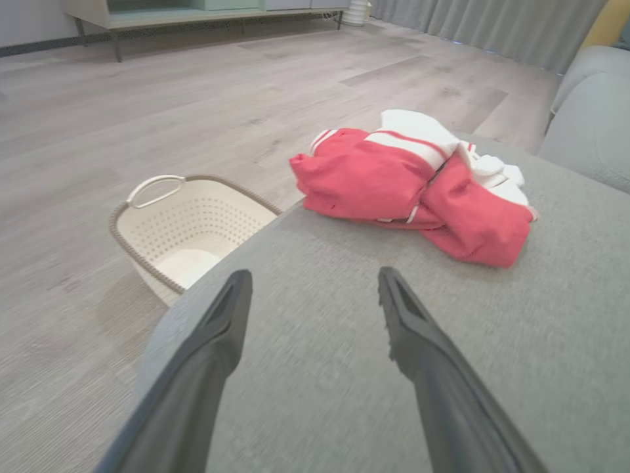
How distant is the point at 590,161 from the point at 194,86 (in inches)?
55.63

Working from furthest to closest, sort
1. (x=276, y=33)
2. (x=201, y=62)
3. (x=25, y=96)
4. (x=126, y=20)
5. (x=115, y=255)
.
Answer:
(x=276, y=33)
(x=201, y=62)
(x=126, y=20)
(x=25, y=96)
(x=115, y=255)

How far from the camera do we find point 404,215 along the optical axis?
0.22 metres

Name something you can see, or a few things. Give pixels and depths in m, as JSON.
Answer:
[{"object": "garment", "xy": [371, 180], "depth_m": 0.230}]

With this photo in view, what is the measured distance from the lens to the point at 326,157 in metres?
0.26

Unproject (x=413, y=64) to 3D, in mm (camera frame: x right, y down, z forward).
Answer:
(663, -1161, 2202)

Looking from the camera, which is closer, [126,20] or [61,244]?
[61,244]

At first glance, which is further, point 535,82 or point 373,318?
point 535,82

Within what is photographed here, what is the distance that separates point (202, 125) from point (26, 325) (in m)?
0.83

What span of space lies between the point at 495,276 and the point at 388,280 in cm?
16.2

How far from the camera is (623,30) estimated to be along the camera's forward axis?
1880 millimetres

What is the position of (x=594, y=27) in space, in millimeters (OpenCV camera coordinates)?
(1838, -1377, 2065)

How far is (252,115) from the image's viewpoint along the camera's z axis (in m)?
1.26

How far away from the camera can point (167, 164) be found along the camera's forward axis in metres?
0.93

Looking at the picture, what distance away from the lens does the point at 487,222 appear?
0.21 metres

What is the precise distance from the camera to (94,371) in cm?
48.0

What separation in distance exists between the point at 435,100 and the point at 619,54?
3.450ft

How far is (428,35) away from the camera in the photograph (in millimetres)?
3226
